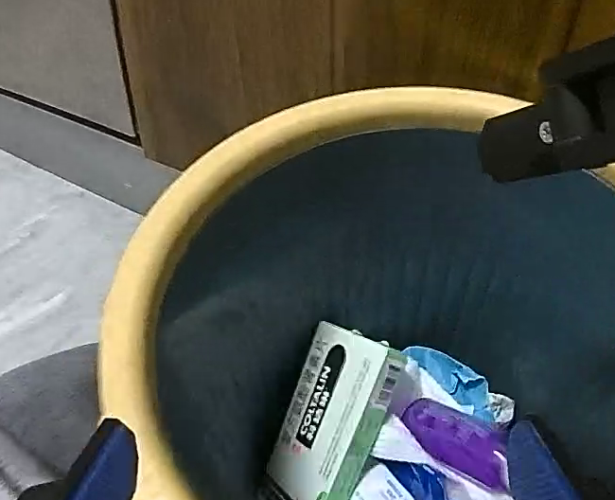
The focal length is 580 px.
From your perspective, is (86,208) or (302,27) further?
(86,208)

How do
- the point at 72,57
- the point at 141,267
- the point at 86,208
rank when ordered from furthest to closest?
the point at 86,208, the point at 72,57, the point at 141,267

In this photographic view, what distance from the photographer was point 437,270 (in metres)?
0.34

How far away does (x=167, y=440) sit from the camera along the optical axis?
175mm

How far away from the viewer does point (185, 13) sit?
360mm

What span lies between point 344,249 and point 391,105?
0.291ft

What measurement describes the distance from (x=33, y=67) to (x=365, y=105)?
1.216ft

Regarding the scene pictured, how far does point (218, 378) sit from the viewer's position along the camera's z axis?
0.28m

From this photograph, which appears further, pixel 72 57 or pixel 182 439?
pixel 72 57

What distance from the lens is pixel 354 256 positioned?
332 mm

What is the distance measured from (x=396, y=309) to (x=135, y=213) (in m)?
0.33

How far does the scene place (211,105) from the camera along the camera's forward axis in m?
0.41

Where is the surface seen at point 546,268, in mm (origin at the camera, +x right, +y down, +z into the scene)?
(134, 9, 308)

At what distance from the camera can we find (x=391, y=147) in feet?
0.94

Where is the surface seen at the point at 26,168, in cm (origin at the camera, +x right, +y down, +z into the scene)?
(-33.5, -10.1, 63.5)

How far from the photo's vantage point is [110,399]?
178 mm

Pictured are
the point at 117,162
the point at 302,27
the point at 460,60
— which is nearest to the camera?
the point at 460,60

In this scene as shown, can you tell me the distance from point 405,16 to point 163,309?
0.20 m

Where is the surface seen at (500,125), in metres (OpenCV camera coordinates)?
(0.052, -0.034, 0.150)

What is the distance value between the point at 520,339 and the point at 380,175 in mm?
149

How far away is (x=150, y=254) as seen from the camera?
0.22 metres

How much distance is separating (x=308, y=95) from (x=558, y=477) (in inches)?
12.15

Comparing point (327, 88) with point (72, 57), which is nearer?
point (327, 88)
